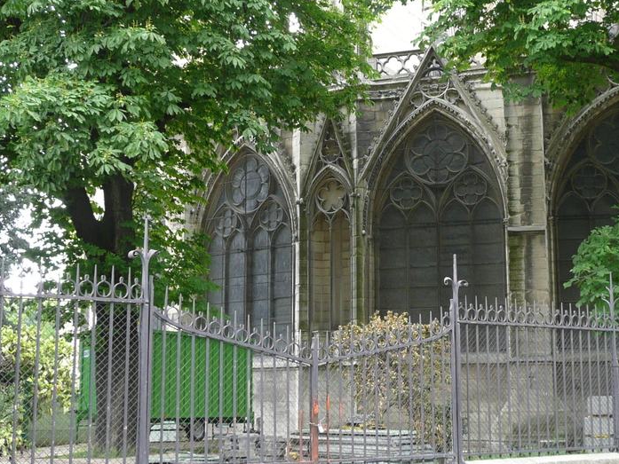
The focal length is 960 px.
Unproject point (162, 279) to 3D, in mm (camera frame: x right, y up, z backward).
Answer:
(-2265, -723, -15058)

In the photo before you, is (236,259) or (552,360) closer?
(552,360)

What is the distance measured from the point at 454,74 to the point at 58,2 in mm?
10279

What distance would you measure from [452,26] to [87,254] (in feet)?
20.4

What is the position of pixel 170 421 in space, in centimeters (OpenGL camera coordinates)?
(-214, -295, -1520)

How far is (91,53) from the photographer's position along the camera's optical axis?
12.3 m

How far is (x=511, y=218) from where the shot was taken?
19.0 m

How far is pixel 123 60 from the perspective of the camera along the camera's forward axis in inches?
509

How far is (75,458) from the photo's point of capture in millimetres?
10029

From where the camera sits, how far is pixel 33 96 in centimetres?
1163

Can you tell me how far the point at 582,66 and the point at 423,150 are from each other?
638 cm

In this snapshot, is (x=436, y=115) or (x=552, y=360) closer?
(x=552, y=360)

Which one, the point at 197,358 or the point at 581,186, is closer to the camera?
the point at 197,358

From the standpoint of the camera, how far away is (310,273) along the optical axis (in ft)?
69.1

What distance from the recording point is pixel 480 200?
20.1 m

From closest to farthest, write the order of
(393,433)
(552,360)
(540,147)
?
(552,360), (393,433), (540,147)

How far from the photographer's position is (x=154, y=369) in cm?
1470

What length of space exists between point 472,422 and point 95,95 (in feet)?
22.9

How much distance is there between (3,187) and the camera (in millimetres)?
11375

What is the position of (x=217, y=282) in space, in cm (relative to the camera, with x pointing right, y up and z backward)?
(-216, -119, -2285)

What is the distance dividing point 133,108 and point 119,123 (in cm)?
26

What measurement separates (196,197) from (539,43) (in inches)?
315

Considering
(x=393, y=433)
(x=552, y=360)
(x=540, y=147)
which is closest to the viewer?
(x=552, y=360)
